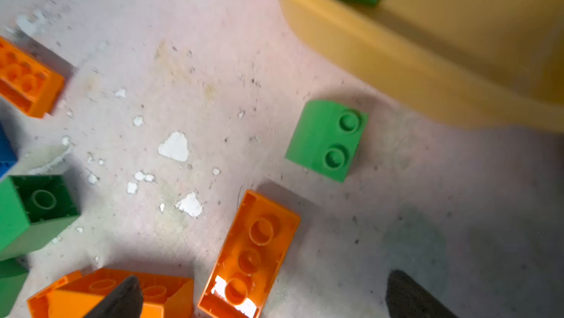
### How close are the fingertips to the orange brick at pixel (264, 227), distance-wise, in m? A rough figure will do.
About 0.04 metres.

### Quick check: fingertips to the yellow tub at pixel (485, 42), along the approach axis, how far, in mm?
About 75 millimetres.

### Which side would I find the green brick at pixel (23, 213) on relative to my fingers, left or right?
Left.

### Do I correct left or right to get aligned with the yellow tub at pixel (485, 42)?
Right.

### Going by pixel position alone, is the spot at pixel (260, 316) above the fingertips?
No.

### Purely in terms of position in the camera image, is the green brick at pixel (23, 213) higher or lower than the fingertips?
Higher.

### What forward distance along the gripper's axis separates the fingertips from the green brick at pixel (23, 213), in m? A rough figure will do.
About 0.05 metres.

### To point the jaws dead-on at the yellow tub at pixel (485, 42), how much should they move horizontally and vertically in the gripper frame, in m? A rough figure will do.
0.12 metres right, 0.07 metres up.

